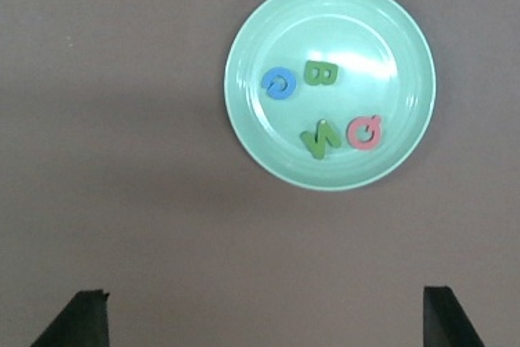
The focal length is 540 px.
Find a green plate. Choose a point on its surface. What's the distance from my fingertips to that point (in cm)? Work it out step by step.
Where the fingertips would meet: at (265, 296), depth: about 16.4 cm
Green plate: at (329, 78), depth: about 51.8 cm
Ahead = object depth - fingertip depth = 51.8 - 16.4 = 35.4 cm
Right of the fingertips: about 3.9 cm
Down from the fingertips: about -8.3 cm
Distance = sqrt(ahead^2 + right^2 + down^2) = sqrt(35.4^2 + 3.9^2 + (-8.3)^2) = 36.6 cm
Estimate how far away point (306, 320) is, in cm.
53.8
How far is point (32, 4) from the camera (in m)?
0.533
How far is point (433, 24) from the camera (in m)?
0.520
